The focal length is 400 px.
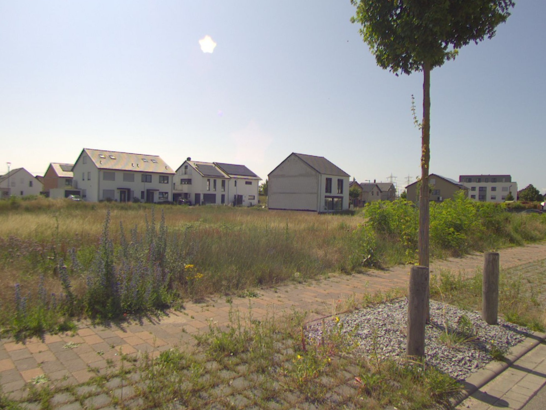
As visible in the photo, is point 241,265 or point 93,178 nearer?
point 241,265

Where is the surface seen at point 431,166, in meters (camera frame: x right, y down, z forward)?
(1.87, -0.44, 4.88)

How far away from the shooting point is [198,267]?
662 cm

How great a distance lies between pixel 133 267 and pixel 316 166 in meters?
61.6

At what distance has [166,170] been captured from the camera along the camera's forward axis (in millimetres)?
72056

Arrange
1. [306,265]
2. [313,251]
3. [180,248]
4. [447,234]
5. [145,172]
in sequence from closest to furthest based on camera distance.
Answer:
[180,248] < [306,265] < [313,251] < [447,234] < [145,172]

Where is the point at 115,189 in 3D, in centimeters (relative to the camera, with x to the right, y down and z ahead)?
(-2639, -256, 6667)

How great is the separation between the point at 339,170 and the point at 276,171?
1089 cm

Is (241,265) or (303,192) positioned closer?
(241,265)

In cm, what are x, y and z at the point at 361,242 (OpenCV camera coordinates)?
(215, 87, 999)

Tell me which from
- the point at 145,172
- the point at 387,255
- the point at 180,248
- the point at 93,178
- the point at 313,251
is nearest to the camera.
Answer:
the point at 180,248

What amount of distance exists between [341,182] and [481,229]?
5445 centimetres

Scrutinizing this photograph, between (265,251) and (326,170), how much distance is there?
196 feet

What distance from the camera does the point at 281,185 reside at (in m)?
70.9

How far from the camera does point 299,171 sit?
223ft

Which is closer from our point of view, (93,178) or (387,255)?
(387,255)

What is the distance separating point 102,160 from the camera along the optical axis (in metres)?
67.0

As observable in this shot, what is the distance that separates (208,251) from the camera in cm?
686

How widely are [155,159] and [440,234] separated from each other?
70.4m

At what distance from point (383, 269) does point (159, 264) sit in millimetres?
4883

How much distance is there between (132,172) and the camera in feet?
225

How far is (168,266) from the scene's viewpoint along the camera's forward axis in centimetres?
633

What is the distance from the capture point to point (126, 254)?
5.73 metres
